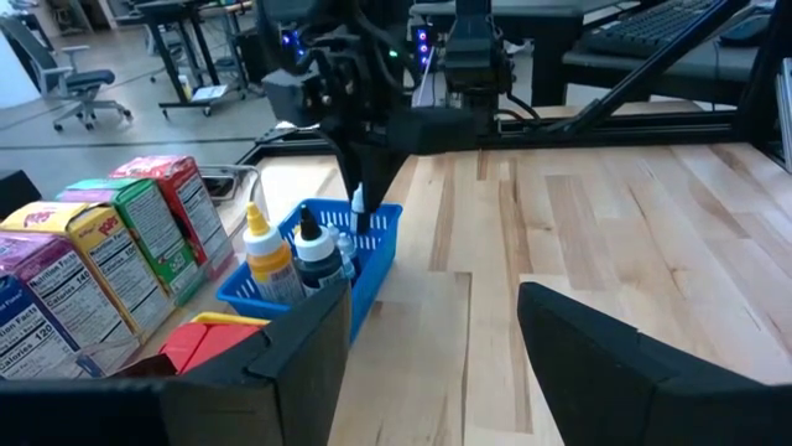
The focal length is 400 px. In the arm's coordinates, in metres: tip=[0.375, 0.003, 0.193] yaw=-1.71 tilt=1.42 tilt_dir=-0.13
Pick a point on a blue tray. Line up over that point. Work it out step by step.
Blue tray: at (238, 291)
Spot straight below the gripper: below the image
Offset right in the image ≈ -0.155 m
Offset up in the image ≈ 0.176 m
Image right, in the arm's axes = (cos(yaw), sin(yaw)) = (cos(-1.71), sin(-1.71)) = (-0.139, -0.990)
Image up, in the arm's axes = (-sin(yaw), cos(yaw)) = (0.990, -0.139)
Move = offset right × image right + offset up × image up = -0.155 × (-0.139, -0.990) + 0.176 × (0.990, -0.139) = (0.196, 0.129) m
New position = tip + move = (0.375, 0.003) + (0.196, 0.129) = (0.571, 0.132) m
Length of the move = √(0.196² + 0.129²) = 0.235 m
Lined up before the move (within 0.02 m)? 0.235 ≥ 0.02, so no
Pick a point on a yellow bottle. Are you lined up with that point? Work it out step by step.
Yellow bottle: at (274, 271)
Spot straight below the gripper: below the image
Offset right in the image ≈ -0.117 m
Offset up in the image ≈ 0.168 m
Image right, in the arm's axes = (cos(yaw), sin(yaw)) = (cos(-1.71), sin(-1.71)) = (-0.139, -0.990)
Image up, in the arm's axes = (-sin(yaw), cos(yaw)) = (0.990, -0.139)
Move = offset right × image right + offset up × image up = -0.117 × (-0.139, -0.990) + 0.168 × (0.990, -0.139) = (0.183, 0.092) m
New position = tip + move = (0.375, 0.003) + (0.183, 0.092) = (0.558, 0.095) m
Length of the move = √(0.183² + 0.092²) = 0.205 m
Lined up (within 0.02 m)? 0.205 ≥ 0.02, so no
